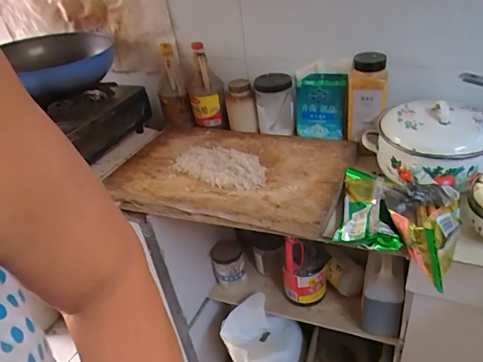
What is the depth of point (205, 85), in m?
0.896
